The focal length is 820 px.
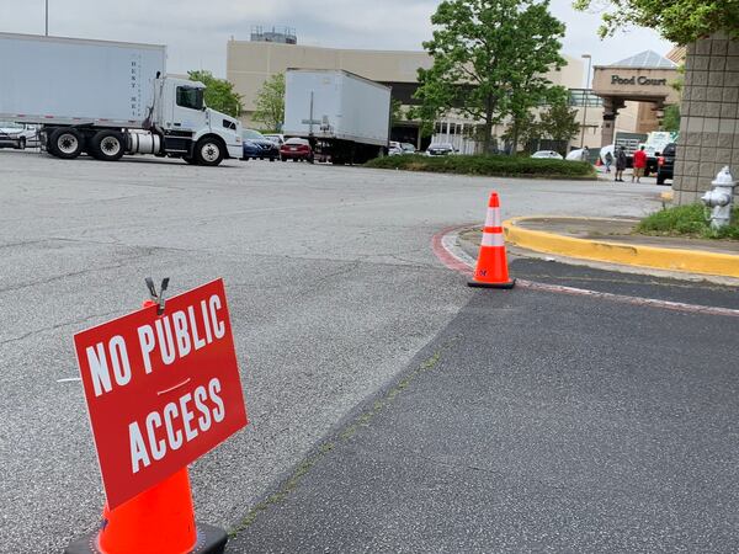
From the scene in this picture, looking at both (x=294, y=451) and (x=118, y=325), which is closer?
(x=118, y=325)

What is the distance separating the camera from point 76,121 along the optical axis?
27.7m

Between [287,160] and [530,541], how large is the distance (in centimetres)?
4030

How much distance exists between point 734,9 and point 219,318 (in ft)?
31.9

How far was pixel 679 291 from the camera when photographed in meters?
7.86

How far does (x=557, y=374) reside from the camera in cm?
509

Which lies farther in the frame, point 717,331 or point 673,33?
point 673,33

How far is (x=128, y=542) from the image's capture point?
2.51 meters

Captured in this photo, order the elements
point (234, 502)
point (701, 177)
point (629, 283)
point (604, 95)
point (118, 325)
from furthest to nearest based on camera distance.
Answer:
point (604, 95)
point (701, 177)
point (629, 283)
point (234, 502)
point (118, 325)

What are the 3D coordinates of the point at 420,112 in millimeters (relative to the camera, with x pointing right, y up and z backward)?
(2445, 7864, -39000)

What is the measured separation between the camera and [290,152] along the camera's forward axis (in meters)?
41.3

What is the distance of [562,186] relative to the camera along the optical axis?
2962 cm

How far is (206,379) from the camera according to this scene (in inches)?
107

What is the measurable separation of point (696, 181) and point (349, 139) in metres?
26.4

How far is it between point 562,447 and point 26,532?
7.84 feet

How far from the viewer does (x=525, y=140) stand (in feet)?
241

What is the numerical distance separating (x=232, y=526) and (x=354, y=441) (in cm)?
98

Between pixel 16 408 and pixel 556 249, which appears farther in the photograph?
pixel 556 249

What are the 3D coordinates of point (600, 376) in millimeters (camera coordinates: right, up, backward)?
(1444, -620, -5098)

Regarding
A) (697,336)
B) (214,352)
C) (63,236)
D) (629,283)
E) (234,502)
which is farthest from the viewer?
(63,236)

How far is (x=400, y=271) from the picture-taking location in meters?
8.43

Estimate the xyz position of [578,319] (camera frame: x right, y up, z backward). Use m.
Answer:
(1.68, -0.34, -6.57)

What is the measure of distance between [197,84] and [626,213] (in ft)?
55.2
